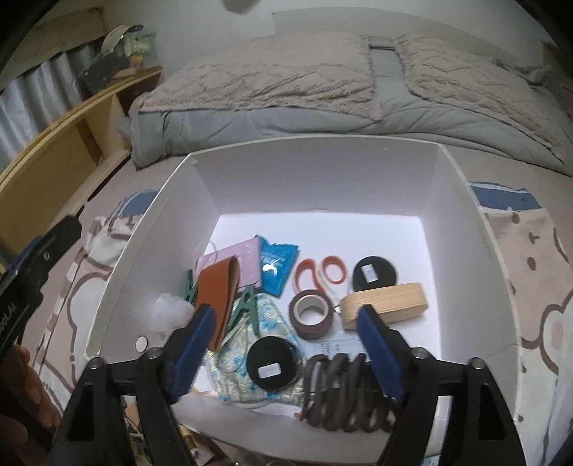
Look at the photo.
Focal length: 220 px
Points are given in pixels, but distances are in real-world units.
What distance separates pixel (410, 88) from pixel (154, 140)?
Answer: 728 millimetres
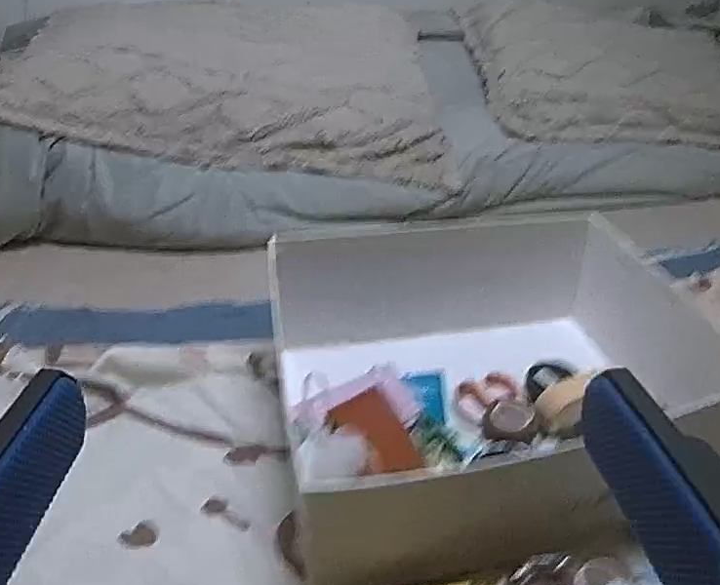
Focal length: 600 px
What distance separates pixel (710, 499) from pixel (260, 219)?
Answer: 739 millimetres
